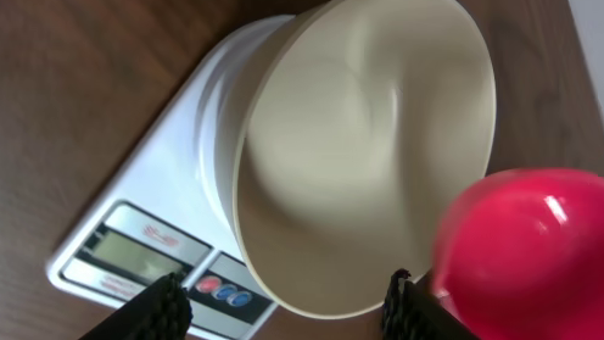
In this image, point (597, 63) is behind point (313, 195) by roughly 23.4 cm.
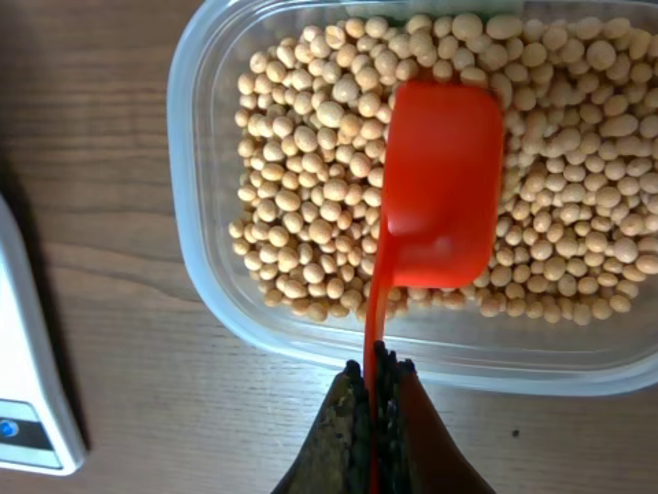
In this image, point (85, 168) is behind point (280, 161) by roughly 8.2 cm.
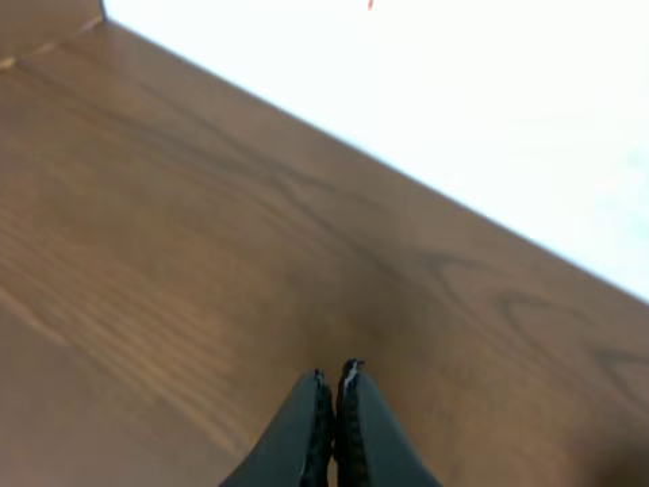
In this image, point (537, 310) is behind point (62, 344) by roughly 9.8 cm.
